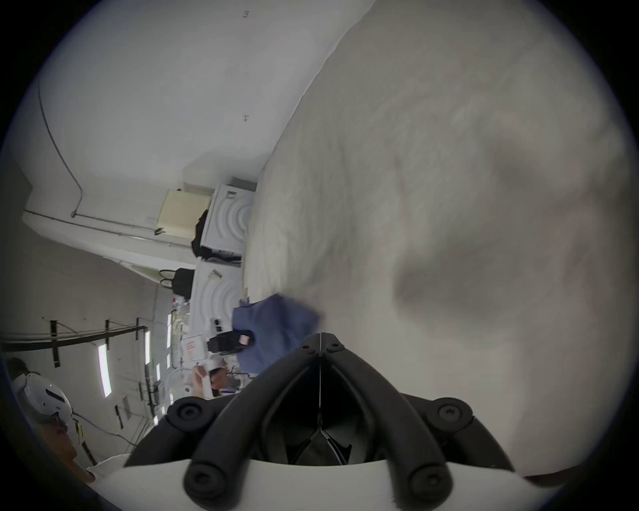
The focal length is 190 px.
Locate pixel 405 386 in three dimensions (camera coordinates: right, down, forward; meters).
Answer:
(0.073, 0.111, 0.125)

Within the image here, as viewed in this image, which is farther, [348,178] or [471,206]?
[348,178]

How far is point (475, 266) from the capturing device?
0.321 ft

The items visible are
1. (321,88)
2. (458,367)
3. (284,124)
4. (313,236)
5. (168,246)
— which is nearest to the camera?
(458,367)

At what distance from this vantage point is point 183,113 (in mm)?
769

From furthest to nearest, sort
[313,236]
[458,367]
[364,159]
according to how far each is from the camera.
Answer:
[313,236] → [364,159] → [458,367]

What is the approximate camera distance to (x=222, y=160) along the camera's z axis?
126.7cm

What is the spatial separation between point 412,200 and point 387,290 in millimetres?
85

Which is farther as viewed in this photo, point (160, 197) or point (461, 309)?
point (160, 197)

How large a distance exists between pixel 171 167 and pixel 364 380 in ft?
6.385

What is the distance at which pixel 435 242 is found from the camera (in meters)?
0.129

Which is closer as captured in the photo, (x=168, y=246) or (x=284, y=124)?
(x=284, y=124)

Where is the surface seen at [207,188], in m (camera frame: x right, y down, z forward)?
(-1.106, -0.668, 1.589)

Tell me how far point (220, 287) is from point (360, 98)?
1.270m

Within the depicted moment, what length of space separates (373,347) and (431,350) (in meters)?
0.063

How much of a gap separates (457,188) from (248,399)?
0.574 ft

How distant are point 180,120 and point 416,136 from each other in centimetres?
145.0

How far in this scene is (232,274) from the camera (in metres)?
1.216

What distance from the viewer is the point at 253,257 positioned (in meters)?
0.839

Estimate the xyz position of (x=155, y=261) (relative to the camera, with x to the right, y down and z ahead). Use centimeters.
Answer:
(-199.9, 6.6, 173.3)

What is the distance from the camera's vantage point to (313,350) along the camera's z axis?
0.089 m

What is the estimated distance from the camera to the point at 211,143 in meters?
1.076

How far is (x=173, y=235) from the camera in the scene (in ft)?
4.542
